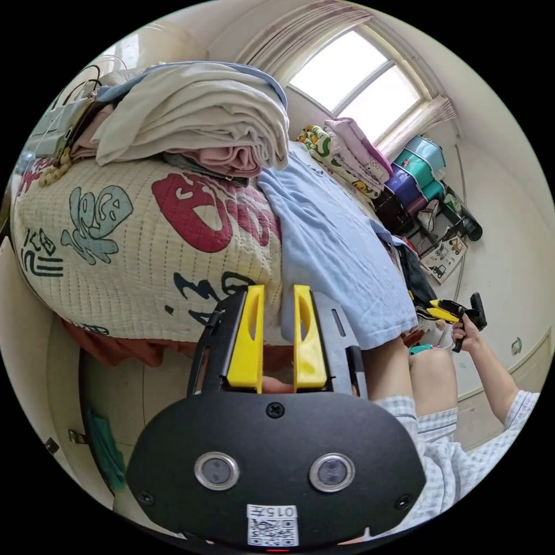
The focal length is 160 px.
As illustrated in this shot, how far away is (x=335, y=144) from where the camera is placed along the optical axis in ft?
3.37

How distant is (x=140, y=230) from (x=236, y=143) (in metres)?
0.15

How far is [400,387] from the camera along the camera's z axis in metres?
0.21

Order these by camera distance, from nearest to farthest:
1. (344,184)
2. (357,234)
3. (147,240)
(147,240) → (357,234) → (344,184)

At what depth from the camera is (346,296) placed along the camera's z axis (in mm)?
211

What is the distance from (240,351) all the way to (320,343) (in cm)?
4.0

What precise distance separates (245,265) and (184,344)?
184 millimetres

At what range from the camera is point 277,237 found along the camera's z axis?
0.20m

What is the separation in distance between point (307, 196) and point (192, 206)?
0.29m

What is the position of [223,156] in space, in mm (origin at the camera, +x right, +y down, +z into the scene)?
(-73, -165, 166)

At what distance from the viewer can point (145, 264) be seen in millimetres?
123

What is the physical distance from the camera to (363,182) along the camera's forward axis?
133.8cm

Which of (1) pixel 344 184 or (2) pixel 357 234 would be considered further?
(1) pixel 344 184

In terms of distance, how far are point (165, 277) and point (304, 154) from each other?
1240mm

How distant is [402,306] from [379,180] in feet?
5.32

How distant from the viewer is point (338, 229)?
335 millimetres

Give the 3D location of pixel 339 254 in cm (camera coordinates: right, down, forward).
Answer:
(10.3, -4.8, 26.5)

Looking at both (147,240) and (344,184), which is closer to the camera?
(147,240)

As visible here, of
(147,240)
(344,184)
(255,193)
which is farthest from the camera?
(344,184)

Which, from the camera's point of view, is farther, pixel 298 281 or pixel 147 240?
pixel 298 281

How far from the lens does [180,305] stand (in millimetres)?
166

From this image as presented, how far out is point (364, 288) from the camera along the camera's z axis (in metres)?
0.26

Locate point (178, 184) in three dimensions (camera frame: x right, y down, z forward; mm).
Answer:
(-110, -108, 137)
